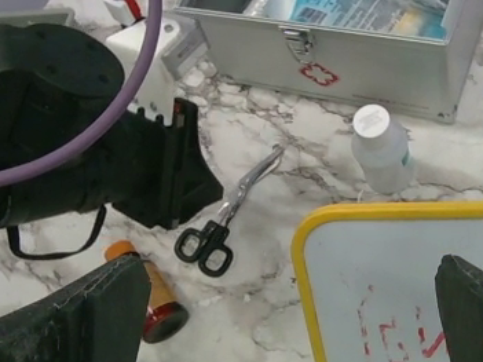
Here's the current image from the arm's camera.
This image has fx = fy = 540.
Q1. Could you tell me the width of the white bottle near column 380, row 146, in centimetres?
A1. 4.4

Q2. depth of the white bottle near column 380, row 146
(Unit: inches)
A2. 16.4

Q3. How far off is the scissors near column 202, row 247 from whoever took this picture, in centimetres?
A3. 51.8

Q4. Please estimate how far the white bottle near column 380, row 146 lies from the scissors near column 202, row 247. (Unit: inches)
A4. 8.1

